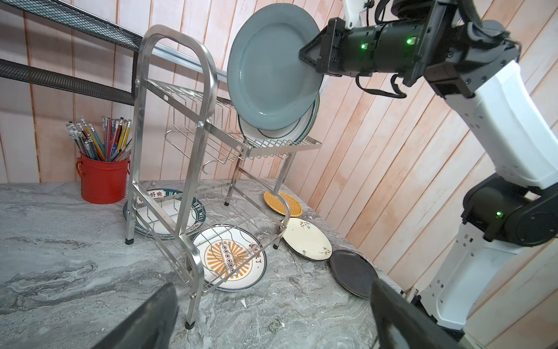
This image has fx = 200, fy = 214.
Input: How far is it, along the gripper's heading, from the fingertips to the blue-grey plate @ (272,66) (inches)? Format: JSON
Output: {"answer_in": 16.0}
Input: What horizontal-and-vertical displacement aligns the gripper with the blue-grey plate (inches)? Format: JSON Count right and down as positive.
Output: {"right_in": 0.1, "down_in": -4.1}
